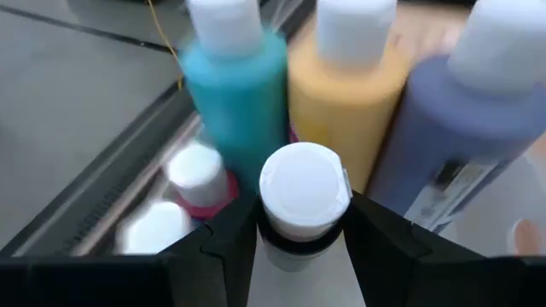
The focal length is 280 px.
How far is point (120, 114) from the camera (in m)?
1.51
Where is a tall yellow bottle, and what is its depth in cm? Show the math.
Location: (347, 69)
Edges: (288, 62), (396, 103)
Apparent size = √((396 - 288)² + (103 - 62)²) = 116 px
Actual size ≈ 4.5 cm
Distance = focal length × actual size / apparent size = 280 × 4.5 / 116 = 10.9 cm
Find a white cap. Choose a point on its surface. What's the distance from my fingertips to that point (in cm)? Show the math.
Where the fingertips would meet: at (300, 204), depth ≈ 11.0 cm
White cap: at (304, 182), depth ≈ 8.4 cm
Ahead = object depth - fingertip depth = 8.4 - 11.0 = -2.6 cm
Right of the fingertips ≈ -0.1 cm
Down from the fingertips ≈ -1.1 cm
Total distance = √(ahead² + right² + down²) = √((-2.6)² + (-0.1)² + (-1.1)²) = 2.8 cm
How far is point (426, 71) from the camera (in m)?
0.10
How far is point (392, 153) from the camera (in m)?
0.12
